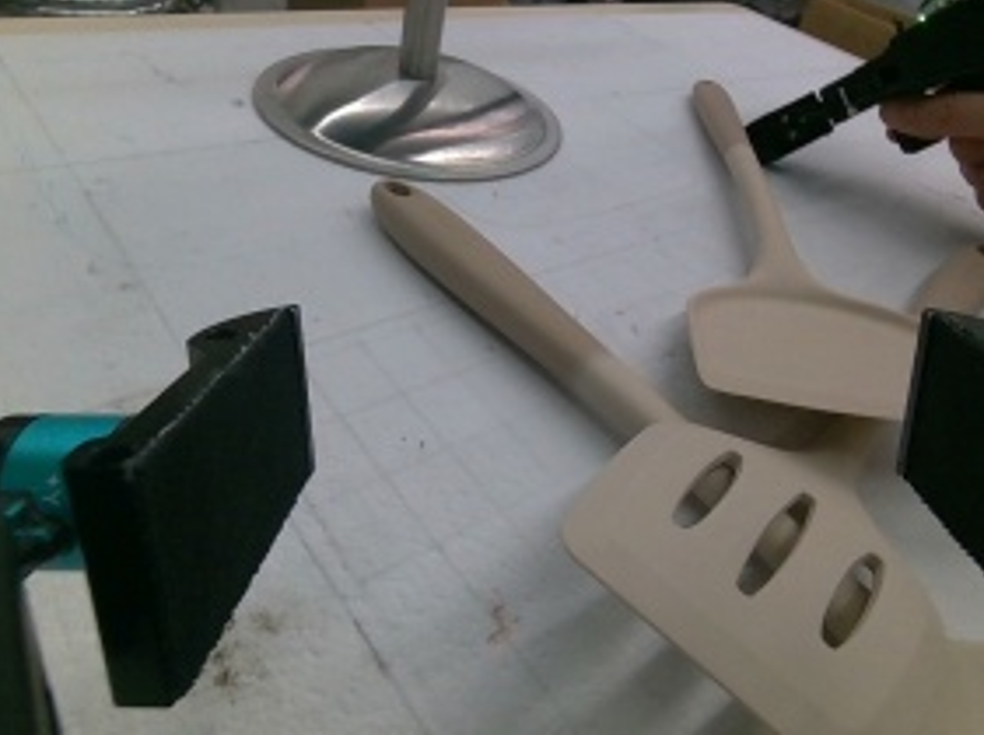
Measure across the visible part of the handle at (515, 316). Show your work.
True size ≈ 1.9 cm
Edge pixels: (501, 333), (540, 288)
Size in the image = √((540 − 501)² + (333 − 288)²) = 60 px
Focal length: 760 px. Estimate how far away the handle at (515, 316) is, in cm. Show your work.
Distance from the camera = focal length × true size / size in the image = 760 × 1.9 / 60 = 24.1 cm
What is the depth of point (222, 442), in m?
0.075
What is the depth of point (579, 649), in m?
0.168
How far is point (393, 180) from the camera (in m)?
0.288
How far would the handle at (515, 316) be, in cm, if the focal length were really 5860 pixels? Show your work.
Distance from the camera = focal length × true size / size in the image = 5860 × 1.9 / 60 = 185.6 cm
